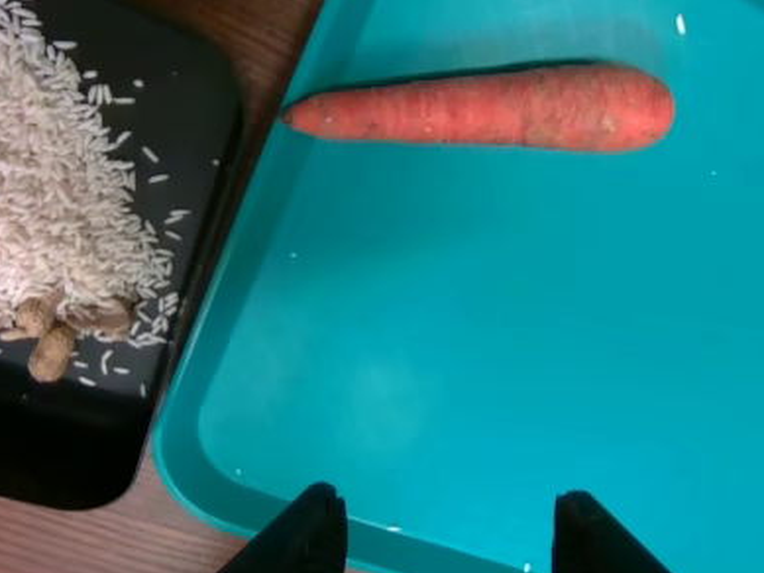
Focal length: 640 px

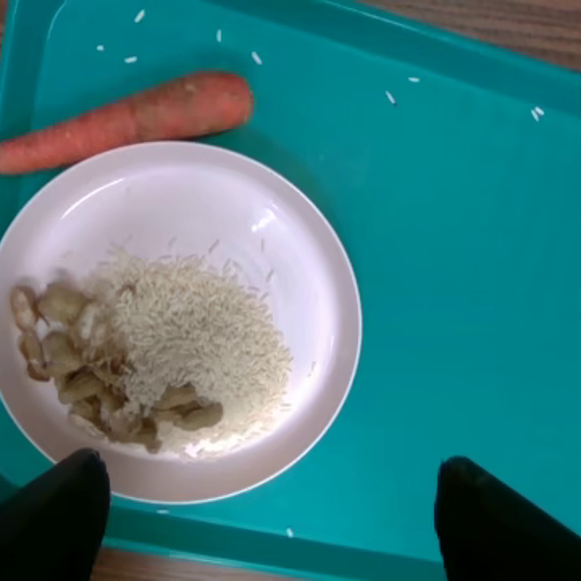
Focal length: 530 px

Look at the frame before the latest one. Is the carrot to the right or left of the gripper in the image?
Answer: right
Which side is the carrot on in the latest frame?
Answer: left
